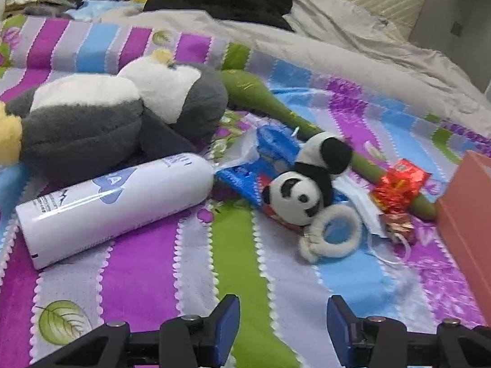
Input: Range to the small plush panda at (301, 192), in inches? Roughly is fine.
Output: 13 in
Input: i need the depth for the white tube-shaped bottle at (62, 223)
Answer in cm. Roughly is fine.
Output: 24 cm
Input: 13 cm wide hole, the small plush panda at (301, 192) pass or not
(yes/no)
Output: Yes
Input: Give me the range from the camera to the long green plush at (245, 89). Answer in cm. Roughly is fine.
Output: 54 cm
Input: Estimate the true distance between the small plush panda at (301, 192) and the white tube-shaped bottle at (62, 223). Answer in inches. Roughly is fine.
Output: 9 in
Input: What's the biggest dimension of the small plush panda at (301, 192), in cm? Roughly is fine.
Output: 10 cm
